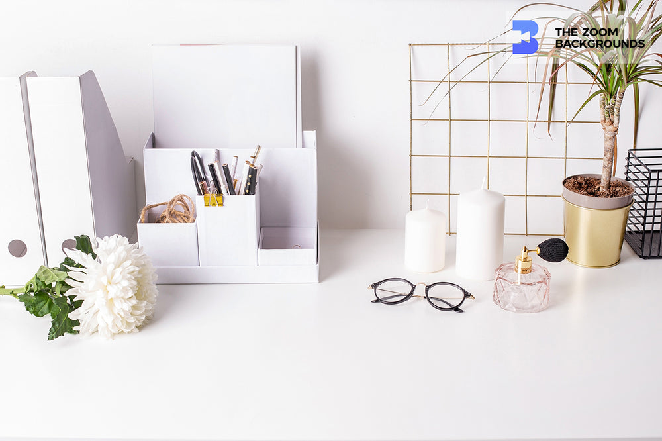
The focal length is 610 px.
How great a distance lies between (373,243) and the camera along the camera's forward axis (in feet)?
3.87

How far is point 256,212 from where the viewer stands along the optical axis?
3.27 feet

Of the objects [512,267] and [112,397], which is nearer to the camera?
[112,397]

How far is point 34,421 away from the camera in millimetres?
697

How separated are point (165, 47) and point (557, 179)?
0.79 m

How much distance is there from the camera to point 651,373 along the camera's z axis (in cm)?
77

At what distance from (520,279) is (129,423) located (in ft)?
1.92

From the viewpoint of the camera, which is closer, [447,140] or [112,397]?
[112,397]

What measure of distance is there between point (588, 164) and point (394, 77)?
1.37 ft

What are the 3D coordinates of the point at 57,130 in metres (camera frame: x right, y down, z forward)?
(-0.41, -0.14, 0.93)

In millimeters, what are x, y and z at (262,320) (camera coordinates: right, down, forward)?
(-101, 148, 903)

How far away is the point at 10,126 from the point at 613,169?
1056mm

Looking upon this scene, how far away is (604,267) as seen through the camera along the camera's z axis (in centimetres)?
105

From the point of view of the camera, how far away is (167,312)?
93 centimetres

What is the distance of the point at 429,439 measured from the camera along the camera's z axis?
2.19 ft

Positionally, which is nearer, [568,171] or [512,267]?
[512,267]

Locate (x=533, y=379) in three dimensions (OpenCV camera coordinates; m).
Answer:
(0.25, 0.20, 0.76)

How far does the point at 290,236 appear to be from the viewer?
3.63 ft

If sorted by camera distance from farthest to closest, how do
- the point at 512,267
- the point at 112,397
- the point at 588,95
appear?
the point at 588,95 > the point at 512,267 > the point at 112,397

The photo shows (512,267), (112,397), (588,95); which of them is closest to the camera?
(112,397)

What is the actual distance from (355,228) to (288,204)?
22 centimetres

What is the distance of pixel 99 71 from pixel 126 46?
72 mm

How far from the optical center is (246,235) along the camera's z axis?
0.99 metres
